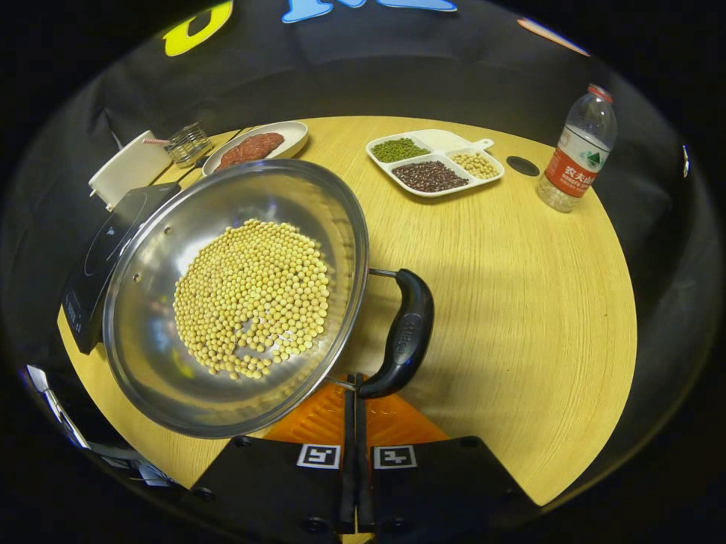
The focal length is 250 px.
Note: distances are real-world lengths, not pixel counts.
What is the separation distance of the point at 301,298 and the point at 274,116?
1.827 ft

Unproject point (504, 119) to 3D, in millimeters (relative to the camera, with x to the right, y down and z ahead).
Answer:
(289, -352, 335)

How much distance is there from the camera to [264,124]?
47.7 cm

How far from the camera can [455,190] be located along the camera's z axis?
23.4 cm

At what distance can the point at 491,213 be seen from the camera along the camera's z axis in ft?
0.755

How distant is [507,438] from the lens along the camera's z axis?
4.50 inches

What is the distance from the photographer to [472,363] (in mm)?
154

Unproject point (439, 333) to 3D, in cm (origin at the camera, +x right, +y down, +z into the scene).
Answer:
(5.8, 5.2, 17.1)

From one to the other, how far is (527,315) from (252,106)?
70.8 cm

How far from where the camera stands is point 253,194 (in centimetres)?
21.9

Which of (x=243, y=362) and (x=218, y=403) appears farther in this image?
(x=243, y=362)

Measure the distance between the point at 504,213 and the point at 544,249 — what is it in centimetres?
6.4

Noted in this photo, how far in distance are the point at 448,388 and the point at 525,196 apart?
0.265 metres

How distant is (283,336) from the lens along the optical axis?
171 mm

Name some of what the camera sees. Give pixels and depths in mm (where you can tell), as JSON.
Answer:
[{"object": "pot", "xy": [234, 302], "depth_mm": 189}, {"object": "divided dish", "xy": [435, 162], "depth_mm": 273}, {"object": "bottle", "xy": [579, 151]}]

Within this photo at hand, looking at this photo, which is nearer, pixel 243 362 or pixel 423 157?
pixel 243 362

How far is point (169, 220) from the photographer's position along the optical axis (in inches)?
7.92

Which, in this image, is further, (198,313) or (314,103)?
(314,103)
